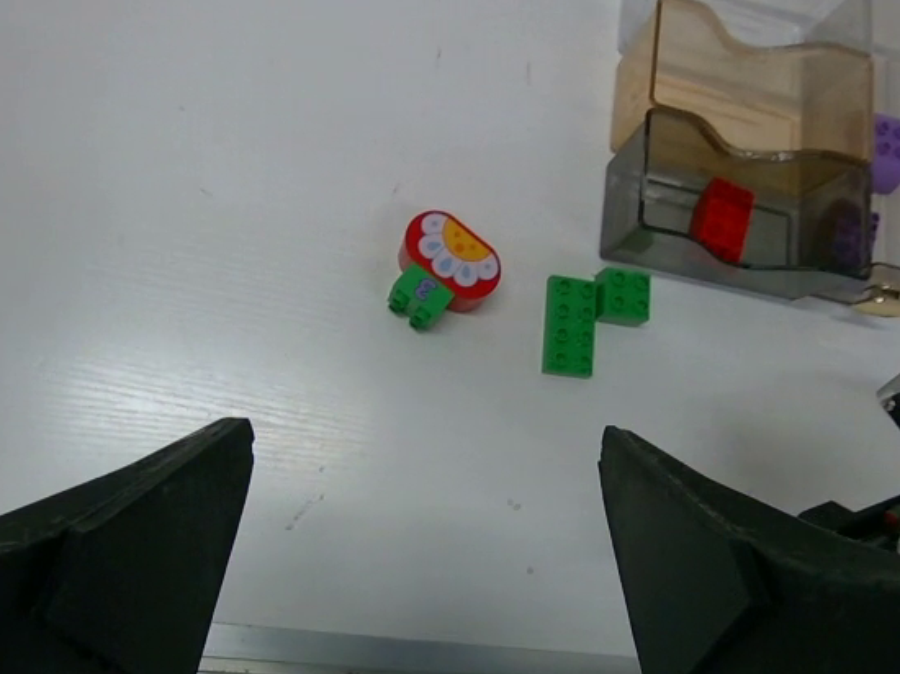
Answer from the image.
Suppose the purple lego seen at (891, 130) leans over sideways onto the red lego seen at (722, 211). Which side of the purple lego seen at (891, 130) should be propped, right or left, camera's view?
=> Left.
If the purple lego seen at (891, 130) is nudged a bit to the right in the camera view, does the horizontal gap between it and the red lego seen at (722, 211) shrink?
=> No.
